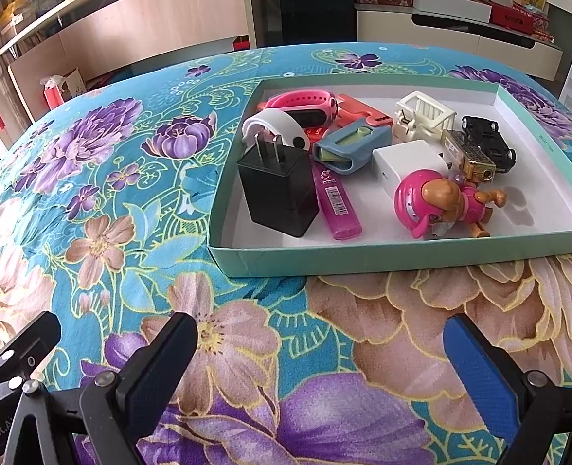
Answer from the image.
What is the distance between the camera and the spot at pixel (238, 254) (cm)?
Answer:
About 16.0 centimetres.
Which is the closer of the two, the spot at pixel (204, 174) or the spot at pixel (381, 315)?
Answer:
The spot at pixel (381, 315).
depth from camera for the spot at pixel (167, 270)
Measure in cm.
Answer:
About 19.1 centimetres.
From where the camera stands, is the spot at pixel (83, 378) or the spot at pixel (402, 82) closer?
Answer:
The spot at pixel (83, 378).
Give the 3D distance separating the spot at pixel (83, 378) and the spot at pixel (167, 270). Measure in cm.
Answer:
About 9.9 centimetres.
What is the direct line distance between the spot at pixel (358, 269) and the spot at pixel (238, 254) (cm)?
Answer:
About 6.9 centimetres.
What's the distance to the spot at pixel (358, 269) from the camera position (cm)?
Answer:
About 16.8 centimetres.
